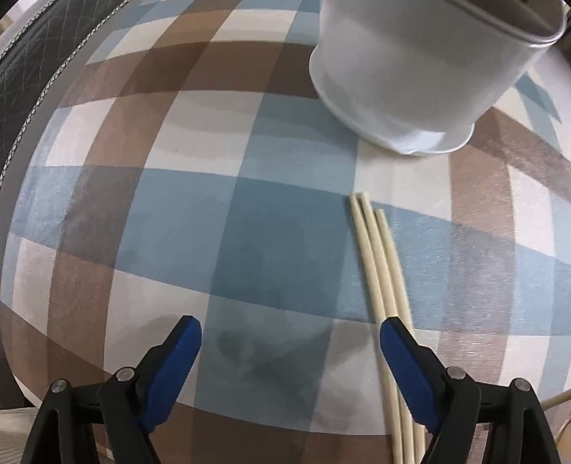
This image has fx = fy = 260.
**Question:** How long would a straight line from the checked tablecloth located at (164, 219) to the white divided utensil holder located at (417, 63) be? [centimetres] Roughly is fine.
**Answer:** 14 centimetres

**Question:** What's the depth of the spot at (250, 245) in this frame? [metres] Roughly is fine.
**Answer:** 0.13 metres

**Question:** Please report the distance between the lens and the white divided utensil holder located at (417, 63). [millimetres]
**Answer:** 75 millimetres

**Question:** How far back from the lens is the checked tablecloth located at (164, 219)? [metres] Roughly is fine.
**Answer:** 0.14 metres

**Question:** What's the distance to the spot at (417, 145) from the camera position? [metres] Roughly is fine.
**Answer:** 0.13 metres

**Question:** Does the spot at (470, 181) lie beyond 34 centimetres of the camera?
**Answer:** no

